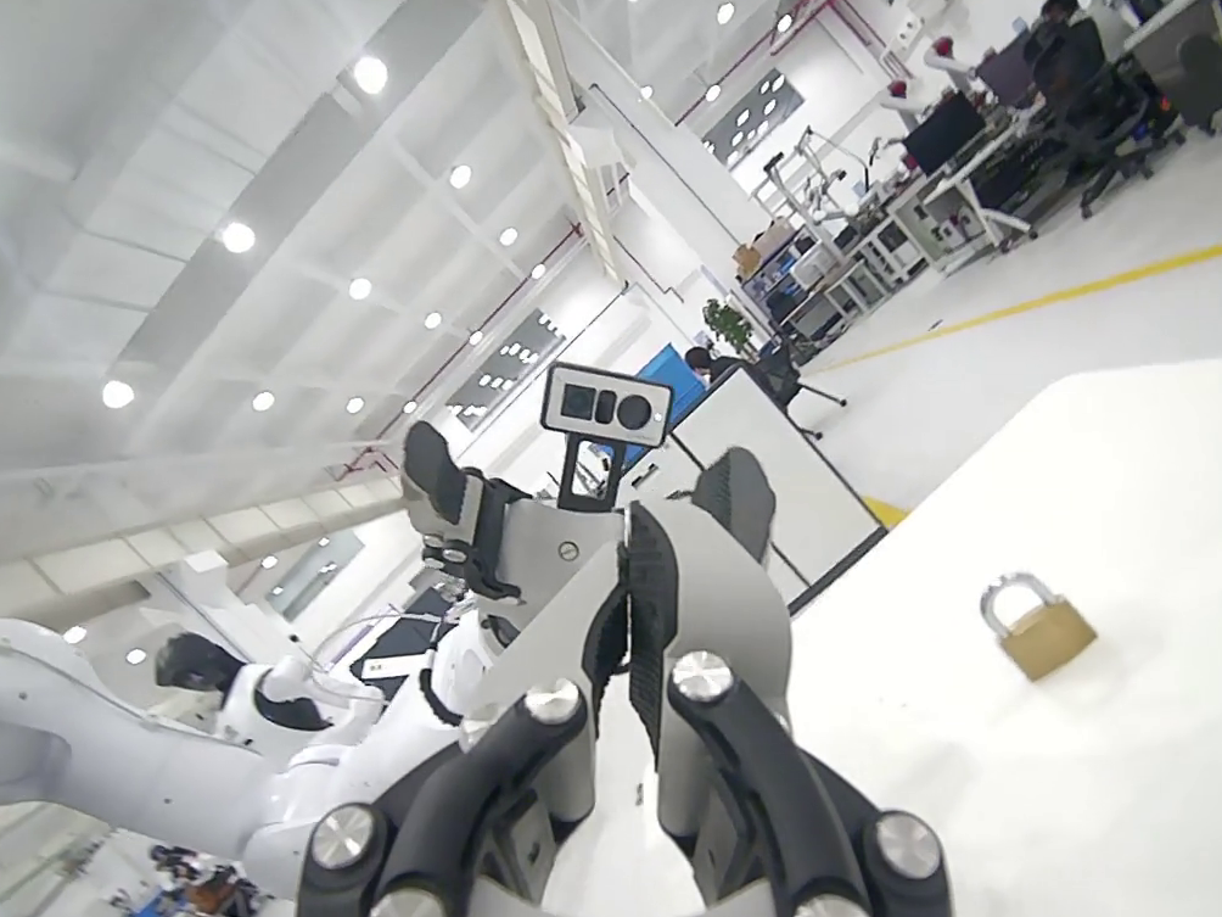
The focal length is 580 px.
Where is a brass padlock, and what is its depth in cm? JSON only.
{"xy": [1052, 633], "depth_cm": 31.6}
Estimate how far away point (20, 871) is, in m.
4.015
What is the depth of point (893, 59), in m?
5.823
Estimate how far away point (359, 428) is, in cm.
627.6
